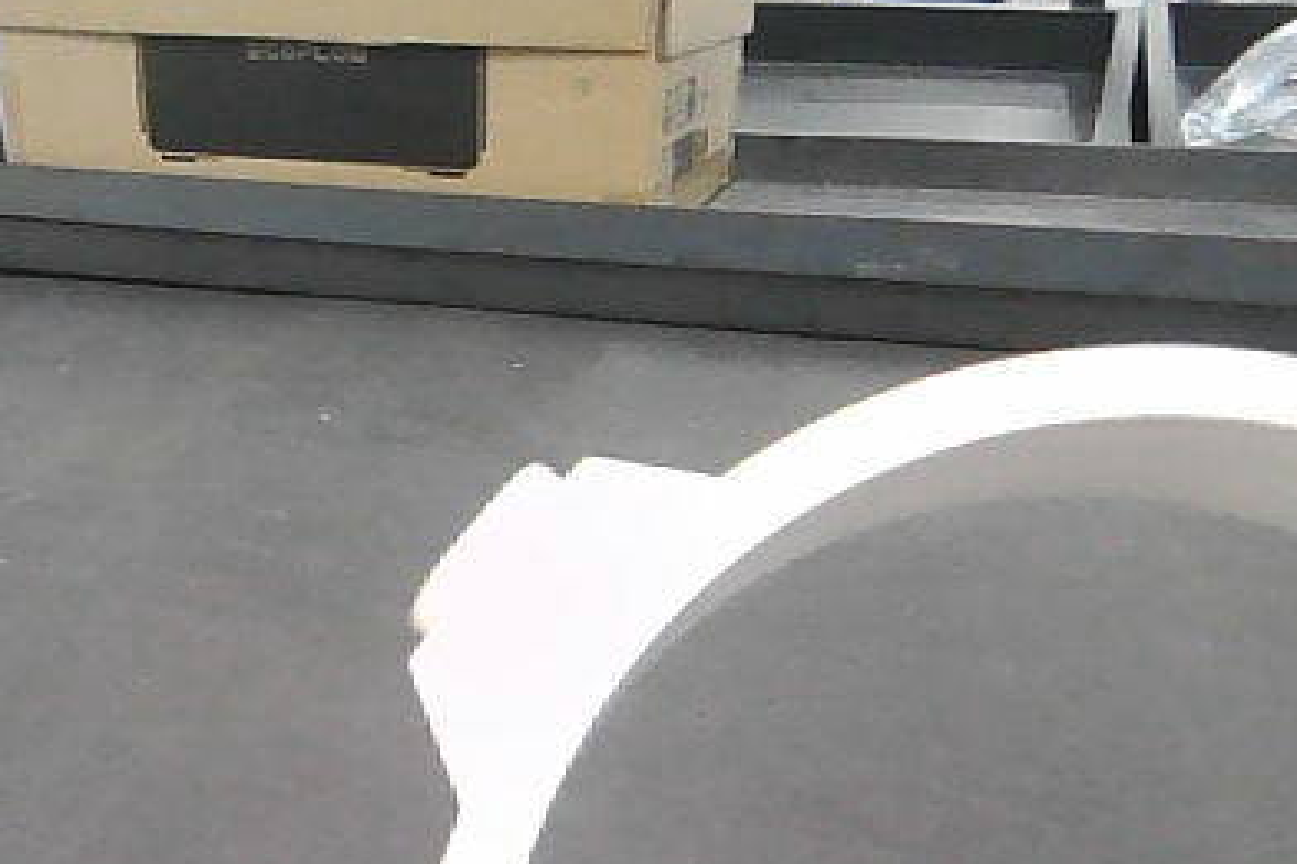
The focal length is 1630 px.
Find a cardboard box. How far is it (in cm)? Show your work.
Location: (570, 127)
Edge pixels: (3, 111), (731, 121)
Apparent size = √((731 − 3)² + (121 − 111)²) = 728 px
Real size ≈ 49.8 cm
Distance = focal length × real size ÷ apparent size = 1630 × 49.8 ÷ 728 = 111.5 cm
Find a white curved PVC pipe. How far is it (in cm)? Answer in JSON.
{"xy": [587, 567], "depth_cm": 12.5}
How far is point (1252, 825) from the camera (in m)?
0.60
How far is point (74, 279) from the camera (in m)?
1.16
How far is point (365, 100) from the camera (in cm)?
104.9
